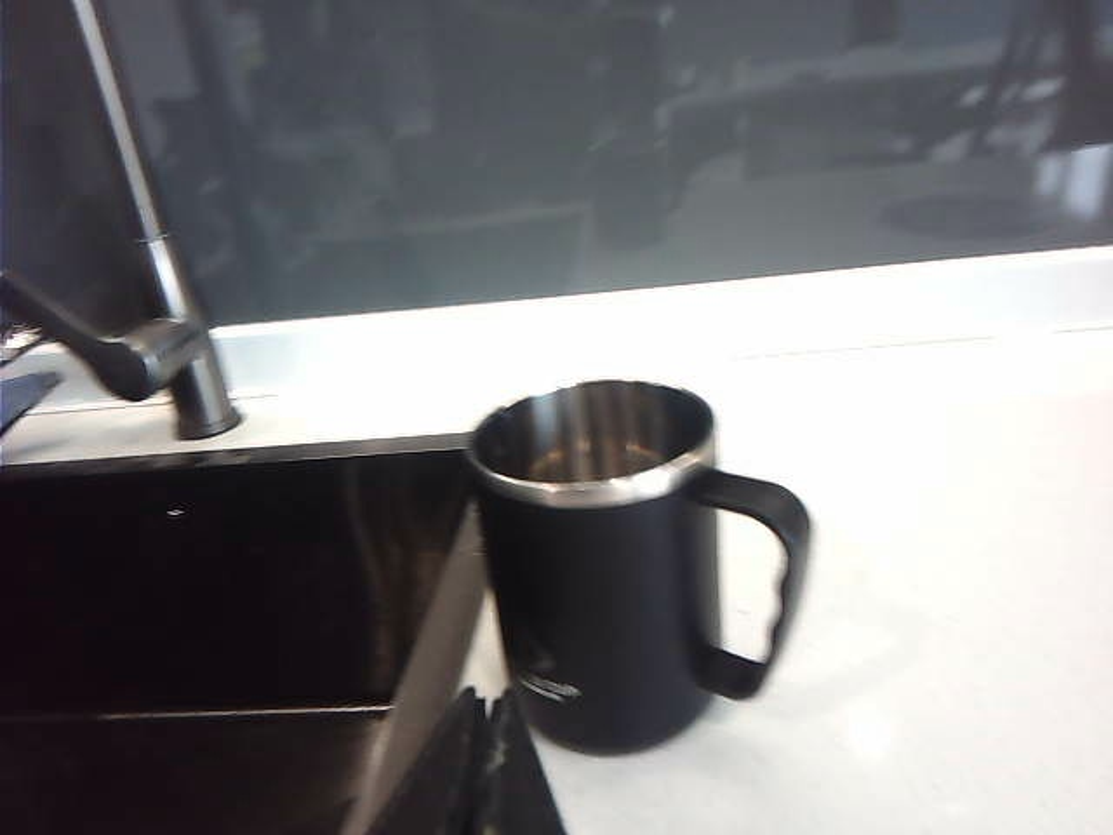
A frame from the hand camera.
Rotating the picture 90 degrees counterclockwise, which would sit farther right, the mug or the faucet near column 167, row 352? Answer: the mug
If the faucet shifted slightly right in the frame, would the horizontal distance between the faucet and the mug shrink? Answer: yes
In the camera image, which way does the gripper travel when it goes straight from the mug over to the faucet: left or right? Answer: left
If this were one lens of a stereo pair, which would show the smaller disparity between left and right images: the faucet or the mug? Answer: the faucet
